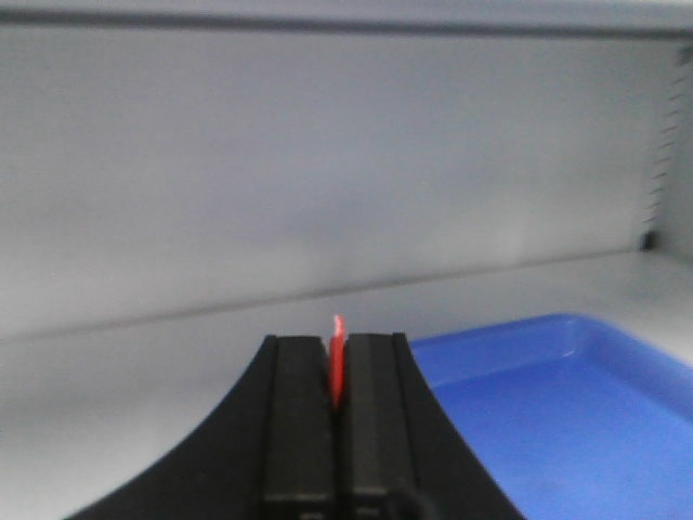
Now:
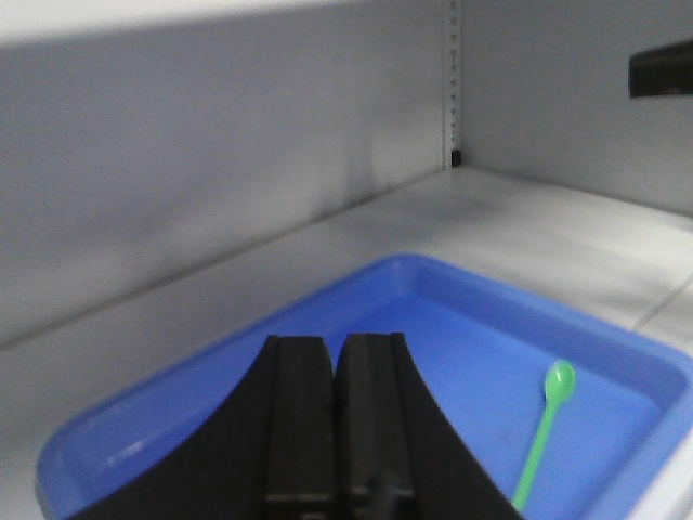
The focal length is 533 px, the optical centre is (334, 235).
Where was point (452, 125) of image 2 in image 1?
[649, 207]
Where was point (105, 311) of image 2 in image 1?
[280, 302]
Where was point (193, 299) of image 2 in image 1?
[357, 311]
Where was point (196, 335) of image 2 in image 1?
hidden
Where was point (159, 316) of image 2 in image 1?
[325, 318]
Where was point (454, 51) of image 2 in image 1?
[667, 131]
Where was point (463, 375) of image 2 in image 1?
[632, 449]
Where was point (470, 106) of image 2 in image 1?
[675, 191]
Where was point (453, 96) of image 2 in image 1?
[657, 177]
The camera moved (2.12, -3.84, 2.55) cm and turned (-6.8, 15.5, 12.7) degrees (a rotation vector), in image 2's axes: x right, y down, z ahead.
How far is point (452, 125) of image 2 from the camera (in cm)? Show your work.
Same point in image 1: (649, 207)
Lens distortion: small
Without the rotation = (649, 207) rotated by (6.8, -15.5, -12.7) degrees = (464, 102)
Shift in y = 102 - 125 = -23 px
Pixels from centre = 102 - 235 = -133 px
Depth = (focal length × move down - pixels from centre × move ahead) / shift = (533 × (-3.84) - (-133) × 2.55) / (-23) = (-2046.72 - (-339.15)) / (-23) = -1707.57 / (-23) = 74.2 cm
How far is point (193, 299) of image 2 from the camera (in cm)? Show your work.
Same point in image 1: (357, 311)
Lens distortion: small
Without the rotation = (357, 311) rotated by (6.8, -15.5, -12.7) degrees = (222, 258)
Shift in y = 258 - 299 = -41 px
Pixels from centre = 258 - 235 = 23 px
Depth = (focal length × move down - pixels from centre × move ahead) / shift = (533 × (-3.84) - 23 × 2.55) / (-41) = (-2046.72 - 58.65) / (-41) = -2105.37 / (-41) = 51.4 cm
